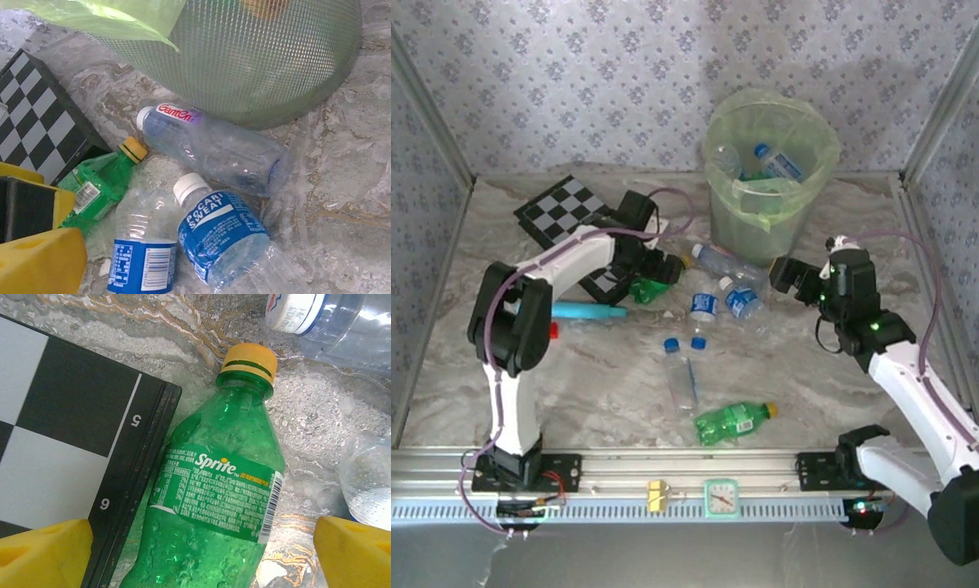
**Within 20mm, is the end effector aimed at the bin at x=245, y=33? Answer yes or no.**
No

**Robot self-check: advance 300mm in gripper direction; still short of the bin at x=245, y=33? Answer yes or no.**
No

